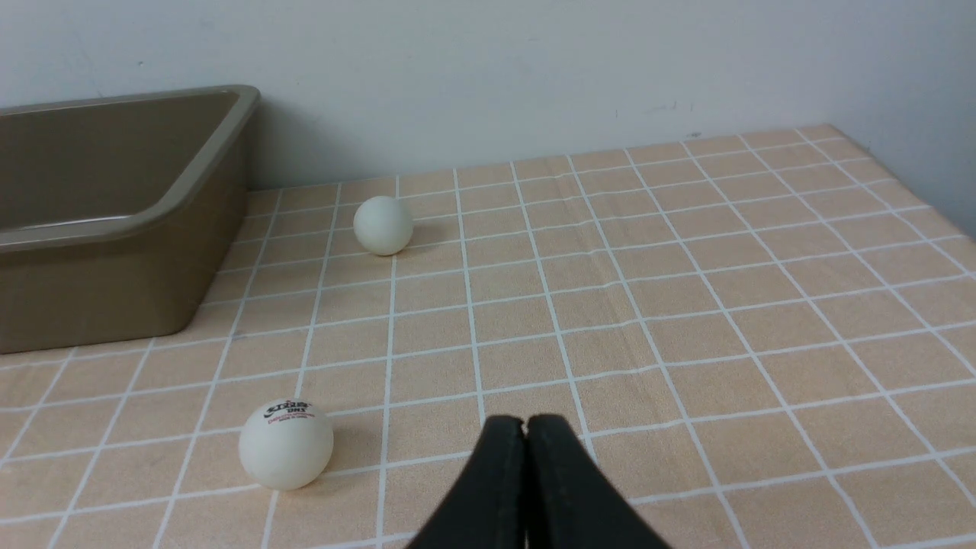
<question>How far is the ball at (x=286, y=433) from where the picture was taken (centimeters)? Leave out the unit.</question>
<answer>29.2</answer>
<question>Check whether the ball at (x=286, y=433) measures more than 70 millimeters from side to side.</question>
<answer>nope</answer>
